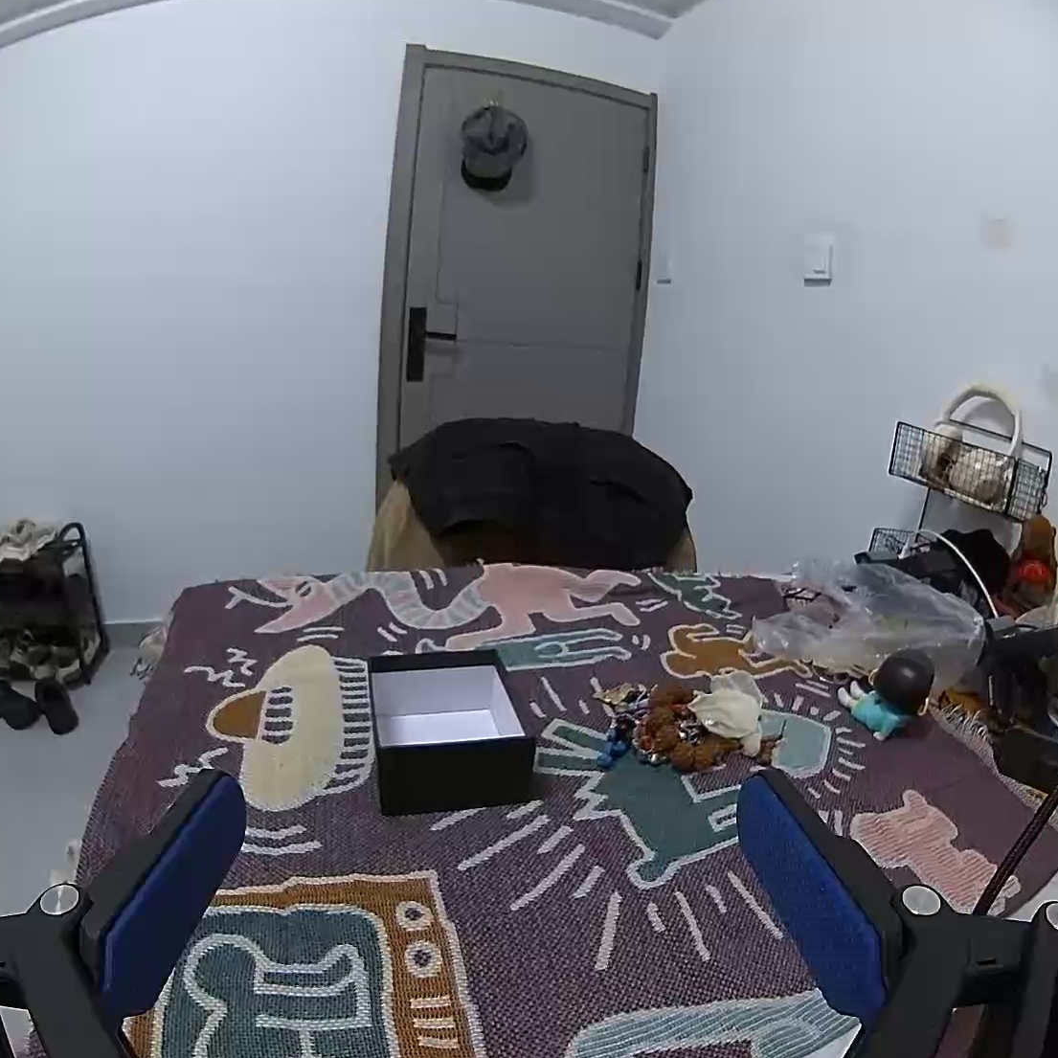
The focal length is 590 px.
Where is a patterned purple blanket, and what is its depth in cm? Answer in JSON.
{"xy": [565, 974], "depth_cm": 27.0}
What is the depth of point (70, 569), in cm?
157.9
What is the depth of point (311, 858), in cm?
33.0
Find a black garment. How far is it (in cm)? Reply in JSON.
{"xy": [586, 499], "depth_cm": 91.2}
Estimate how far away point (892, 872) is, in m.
0.32
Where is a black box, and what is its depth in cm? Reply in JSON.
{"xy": [453, 745], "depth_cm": 36.1}
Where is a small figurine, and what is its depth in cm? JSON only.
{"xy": [900, 685], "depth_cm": 44.2}
